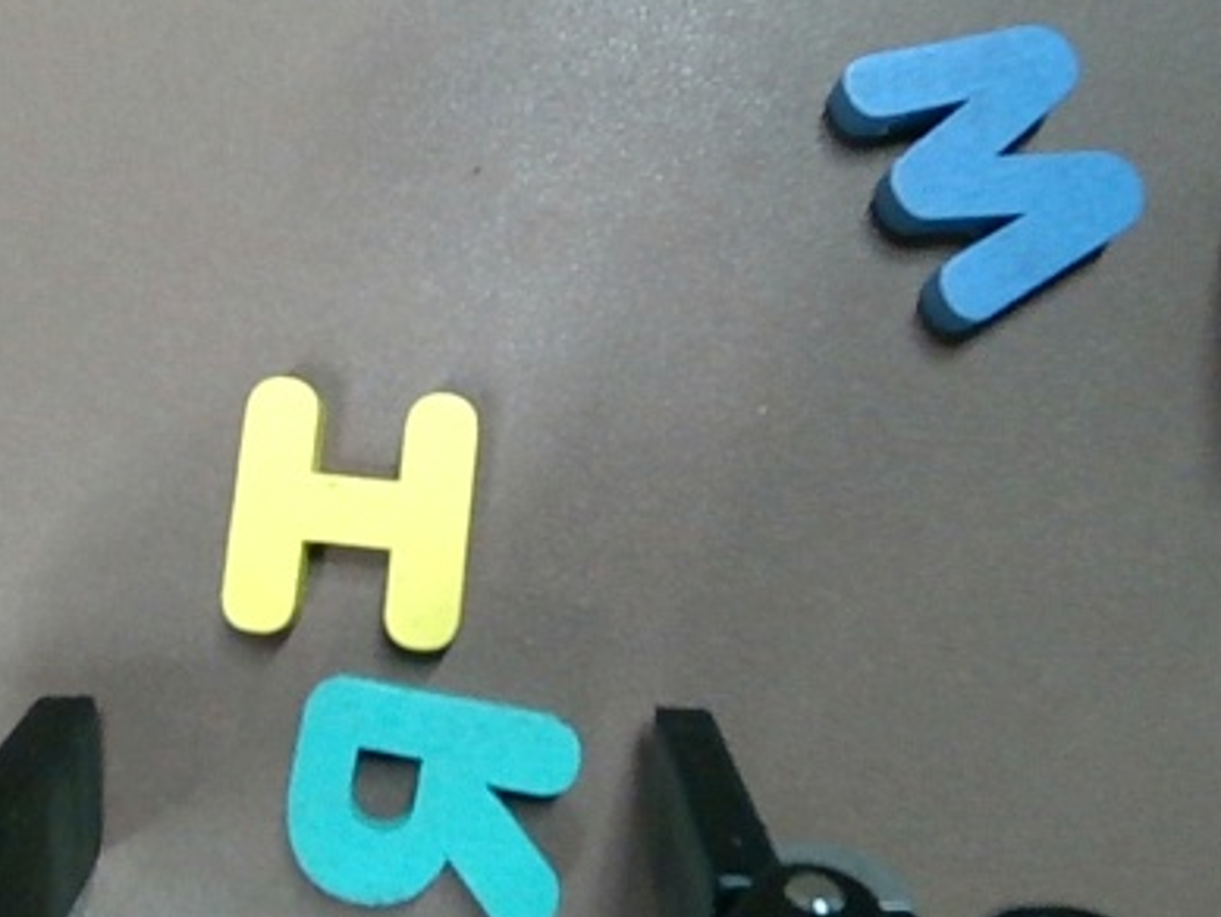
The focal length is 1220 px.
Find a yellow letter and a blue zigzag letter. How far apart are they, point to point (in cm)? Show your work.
Yellow letter: pixel (296, 504), depth ≈ 15.2 cm
Blue zigzag letter: pixel (987, 92), depth ≈ 16.1 cm
Difference across the image ≈ 10.5 cm
Depth difference = 16.1 - 15.2 = 0.9 cm
Distance = √(difference across the image² + depth difference²) = √(10.5² + 0.9²) = 10.5 cm
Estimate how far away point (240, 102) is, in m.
0.169
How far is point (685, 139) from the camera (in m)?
0.168
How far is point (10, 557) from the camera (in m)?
0.157
